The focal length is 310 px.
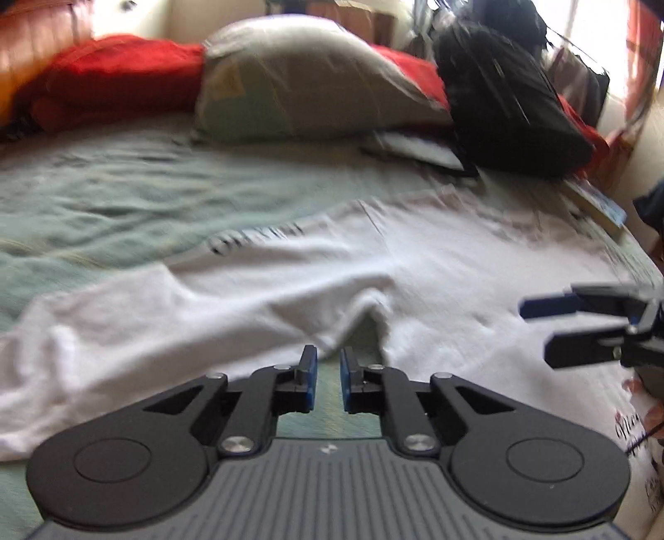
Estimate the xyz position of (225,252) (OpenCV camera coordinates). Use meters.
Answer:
(-0.086, -0.022, 0.247)

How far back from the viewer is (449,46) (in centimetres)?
48.6

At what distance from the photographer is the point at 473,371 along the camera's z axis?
19.4 centimetres

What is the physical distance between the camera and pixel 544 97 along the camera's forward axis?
0.425 m

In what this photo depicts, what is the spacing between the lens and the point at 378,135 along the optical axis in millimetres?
526

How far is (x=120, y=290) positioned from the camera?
0.640 ft

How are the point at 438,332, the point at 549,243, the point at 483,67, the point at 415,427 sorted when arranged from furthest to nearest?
the point at 483,67 > the point at 549,243 > the point at 438,332 > the point at 415,427

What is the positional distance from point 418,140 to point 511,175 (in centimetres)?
20.6

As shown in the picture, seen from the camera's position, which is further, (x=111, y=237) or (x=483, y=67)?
(x=483, y=67)

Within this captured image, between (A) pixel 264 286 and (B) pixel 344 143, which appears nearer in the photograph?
(A) pixel 264 286

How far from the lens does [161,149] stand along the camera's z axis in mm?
390

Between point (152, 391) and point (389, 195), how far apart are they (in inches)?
12.85

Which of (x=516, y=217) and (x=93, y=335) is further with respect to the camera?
(x=516, y=217)

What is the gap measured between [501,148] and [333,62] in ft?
1.085

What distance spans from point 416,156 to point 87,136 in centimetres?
63.1

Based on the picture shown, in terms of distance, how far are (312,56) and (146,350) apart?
0.521 meters

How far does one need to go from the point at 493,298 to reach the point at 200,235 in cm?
27.0

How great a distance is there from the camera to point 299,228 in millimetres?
288

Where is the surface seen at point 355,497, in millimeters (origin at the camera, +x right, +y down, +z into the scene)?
(4, 36, 42)

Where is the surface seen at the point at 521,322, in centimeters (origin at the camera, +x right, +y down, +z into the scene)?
(17.0, 3.8, 23.3)

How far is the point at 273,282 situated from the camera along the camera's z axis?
0.229m

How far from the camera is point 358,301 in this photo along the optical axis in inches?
8.26

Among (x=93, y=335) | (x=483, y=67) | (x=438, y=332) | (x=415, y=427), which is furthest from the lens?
(x=483, y=67)
